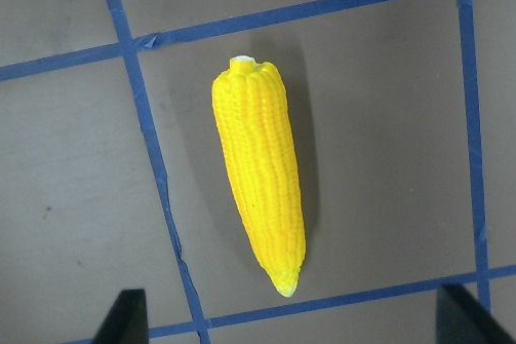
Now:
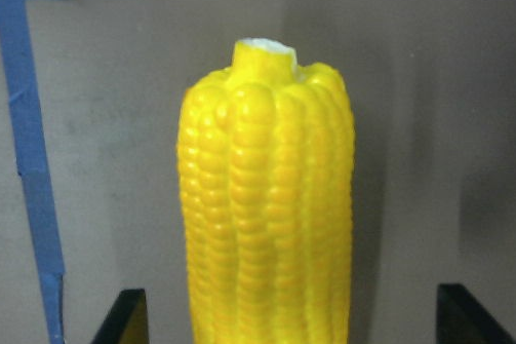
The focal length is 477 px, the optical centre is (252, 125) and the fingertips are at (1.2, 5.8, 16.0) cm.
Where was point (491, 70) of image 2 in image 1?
[349, 51]
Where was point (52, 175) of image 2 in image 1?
[157, 129]
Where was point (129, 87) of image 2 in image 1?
[187, 84]
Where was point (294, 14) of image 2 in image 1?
[255, 41]
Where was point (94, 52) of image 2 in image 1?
[169, 71]
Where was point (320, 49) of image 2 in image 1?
[268, 55]
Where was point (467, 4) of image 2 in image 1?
[332, 24]
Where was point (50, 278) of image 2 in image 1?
[161, 180]
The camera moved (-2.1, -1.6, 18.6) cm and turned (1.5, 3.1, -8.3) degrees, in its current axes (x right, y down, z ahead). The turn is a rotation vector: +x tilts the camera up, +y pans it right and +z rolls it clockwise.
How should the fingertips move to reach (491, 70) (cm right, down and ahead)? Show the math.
Same point in image 1: (349, 51)
Lens distortion: small
Corrected for the turn = (349, 51) rotated by (-1.5, -3.1, 8.3) degrees = (331, 77)
Shift in x = 331 - 491 = -160 px
Pixels from centre = 331 - 252 = 79 px
Depth = (focal length * move right - pixels from centre * move ahead) / shift = (477 * (-2.1) - 79 * 18.6) / (-160) = (-1001.7 - 1469.4) / (-160) = -2471.1 / (-160) = 15.4 cm
Right of the camera = (x - centre x) * depth / focal length = (491 - 252) * 15.4 / 477 = 7.7 cm
Down from the camera = (y - centre y) * depth / focal length = (70 - 125) * 15.4 / 477 = -1.8 cm
Offset = (right, down, depth) - fingertips = (7.7, -1.8, 15.4) - (1.2, 5.8, 16.0) = (6.5, -7.6, -0.6) cm
Between the fingers? no
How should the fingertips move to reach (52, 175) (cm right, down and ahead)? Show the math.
Same point in image 1: (157, 129)
Lens distortion: small
Corrected for the turn = (157, 129) rotated by (-1.5, -3.1, 8.3) degrees = (129, 126)
Shift in x = 129 - 52 = 77 px
Pixels from centre = 129 - 252 = -123 px
Depth = (focal length * move right - pixels from centre * move ahead) / shift = (477 * (-2.1) - (-123) * 18.6) / 77 = (-1001.7 - (-2287.8)) / 77 = 1286.1 / 77 = 16.7 cm
Right of the camera = (x - centre x) * depth / focal length = (52 - 252) * 16.7 / 477 = -7.0 cm
Down from the camera = (y - centre y) * depth / focal length = (175 - 125) * 16.7 / 477 = 1.8 cm
Offset = (right, down, depth) - fingertips = (-7.0, 1.8, 16.7) - (1.2, 5.8, 16.0) = (-8.2, -4.0, 0.7) cm
Between the fingers? no
